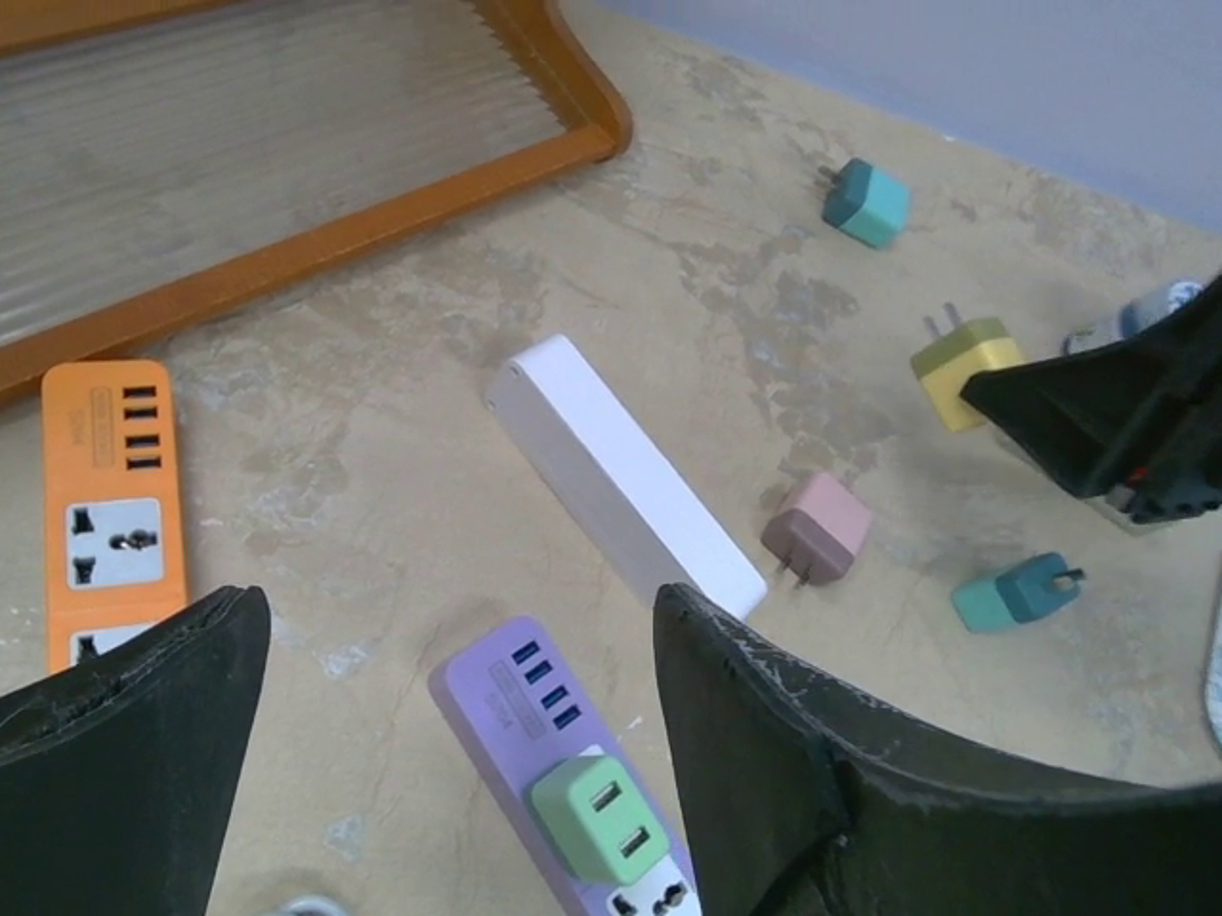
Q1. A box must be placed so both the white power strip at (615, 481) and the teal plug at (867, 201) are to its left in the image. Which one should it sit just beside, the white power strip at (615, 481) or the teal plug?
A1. the teal plug

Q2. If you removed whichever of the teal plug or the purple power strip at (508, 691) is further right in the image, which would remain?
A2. the purple power strip

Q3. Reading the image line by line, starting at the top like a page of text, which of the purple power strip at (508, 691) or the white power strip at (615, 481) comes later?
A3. the purple power strip

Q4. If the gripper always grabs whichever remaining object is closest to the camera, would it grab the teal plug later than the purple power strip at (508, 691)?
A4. yes

